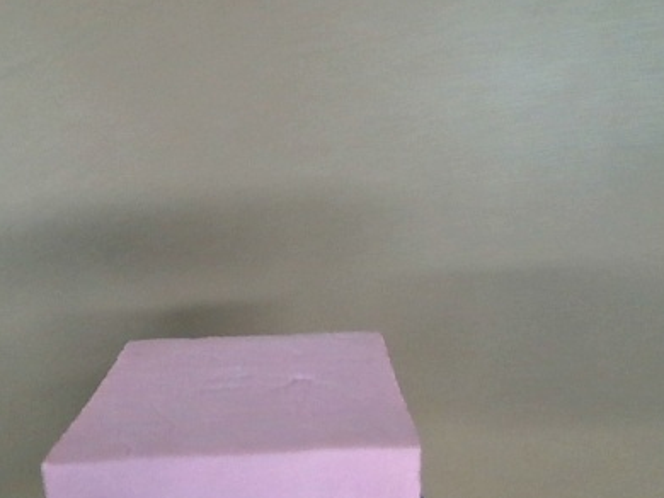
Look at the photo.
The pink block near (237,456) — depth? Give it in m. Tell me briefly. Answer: It's roughly 0.107 m from the lens.
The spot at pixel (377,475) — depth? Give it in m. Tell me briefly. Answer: It's roughly 0.109 m from the lens.
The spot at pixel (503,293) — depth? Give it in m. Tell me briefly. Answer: It's roughly 0.283 m from the lens.
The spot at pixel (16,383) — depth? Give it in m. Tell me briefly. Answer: It's roughly 0.290 m from the lens.
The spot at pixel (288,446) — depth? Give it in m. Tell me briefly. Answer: It's roughly 0.110 m from the lens.
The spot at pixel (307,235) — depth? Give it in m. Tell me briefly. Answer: It's roughly 0.281 m from the lens.
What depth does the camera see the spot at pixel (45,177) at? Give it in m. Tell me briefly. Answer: 0.278 m.
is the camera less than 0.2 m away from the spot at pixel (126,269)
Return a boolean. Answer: false
